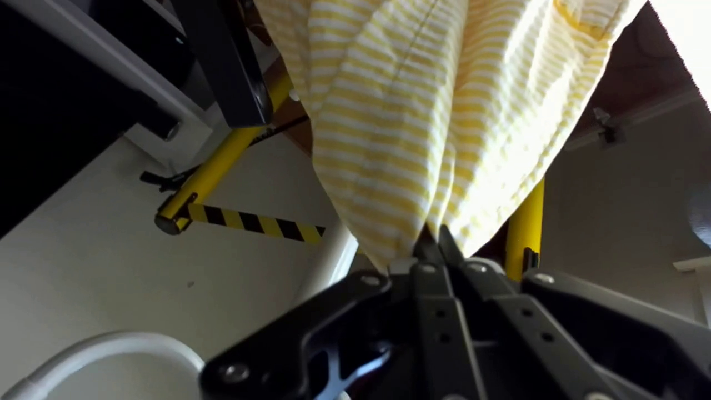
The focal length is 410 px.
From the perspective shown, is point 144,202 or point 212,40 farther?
point 144,202

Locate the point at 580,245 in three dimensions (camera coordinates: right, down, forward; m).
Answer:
(0.697, 0.134, 1.283)

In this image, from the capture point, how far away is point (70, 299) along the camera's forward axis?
4.378 feet

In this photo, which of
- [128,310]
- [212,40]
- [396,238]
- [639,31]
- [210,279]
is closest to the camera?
[396,238]

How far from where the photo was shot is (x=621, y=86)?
1.396 meters

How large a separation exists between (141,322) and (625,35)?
187.7 cm

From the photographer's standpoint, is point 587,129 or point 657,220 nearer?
point 657,220

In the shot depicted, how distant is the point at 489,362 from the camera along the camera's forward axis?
9.0 cm

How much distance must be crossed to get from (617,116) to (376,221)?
161.1 centimetres

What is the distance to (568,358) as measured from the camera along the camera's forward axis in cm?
8.1

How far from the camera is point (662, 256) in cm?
107.5

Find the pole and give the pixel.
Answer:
[333,258]

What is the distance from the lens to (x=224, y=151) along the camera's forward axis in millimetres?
1160

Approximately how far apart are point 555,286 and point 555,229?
141.6cm

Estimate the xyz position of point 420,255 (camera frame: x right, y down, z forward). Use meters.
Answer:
(0.022, 0.019, 0.144)

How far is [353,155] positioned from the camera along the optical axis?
170mm

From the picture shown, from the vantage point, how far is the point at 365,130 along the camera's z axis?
17.0 centimetres

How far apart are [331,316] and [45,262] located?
5.212ft
